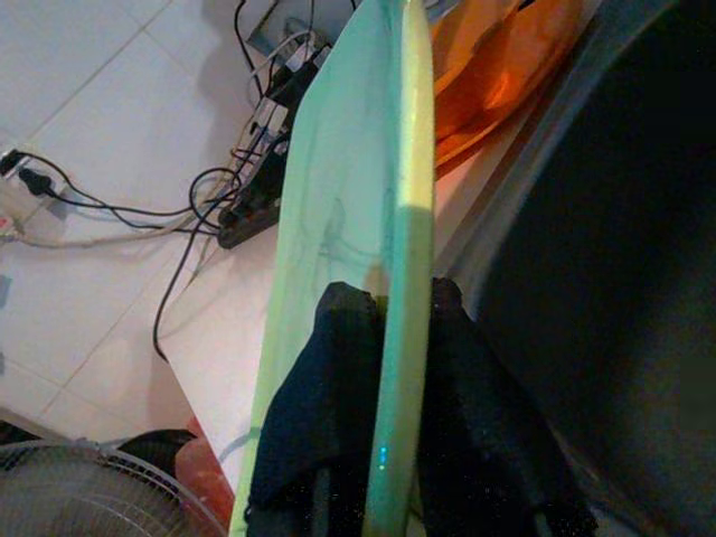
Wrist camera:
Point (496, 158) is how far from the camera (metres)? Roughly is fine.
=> 0.34
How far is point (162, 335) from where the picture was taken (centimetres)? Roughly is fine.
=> 72
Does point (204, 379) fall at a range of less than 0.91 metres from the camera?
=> yes
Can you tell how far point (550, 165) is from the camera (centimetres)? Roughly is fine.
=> 30
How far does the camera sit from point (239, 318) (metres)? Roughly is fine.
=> 0.53
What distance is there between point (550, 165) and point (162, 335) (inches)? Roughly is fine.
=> 25
